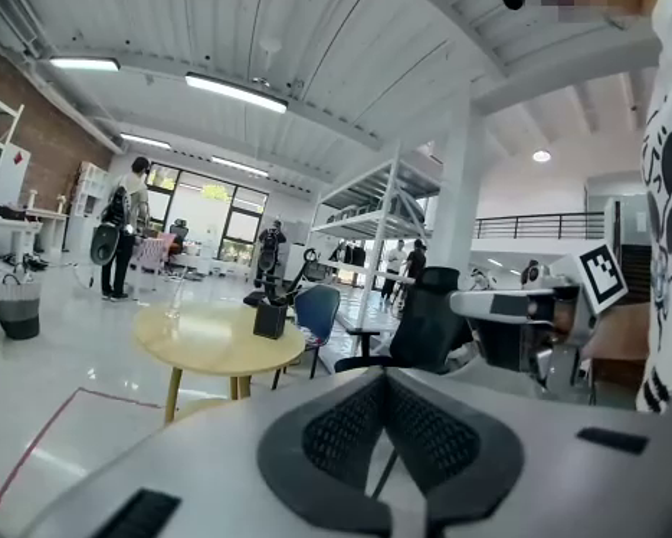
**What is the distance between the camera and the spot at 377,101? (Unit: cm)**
About 214.9 cm.

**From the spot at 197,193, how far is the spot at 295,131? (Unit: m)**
About 3.735 m.

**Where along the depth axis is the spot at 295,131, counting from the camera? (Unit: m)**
About 3.308 m.

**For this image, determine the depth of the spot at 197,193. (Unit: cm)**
About 544.0 cm.

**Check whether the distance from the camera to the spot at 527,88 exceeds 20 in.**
Yes.

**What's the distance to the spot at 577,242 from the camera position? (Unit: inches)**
About 155.2 in.

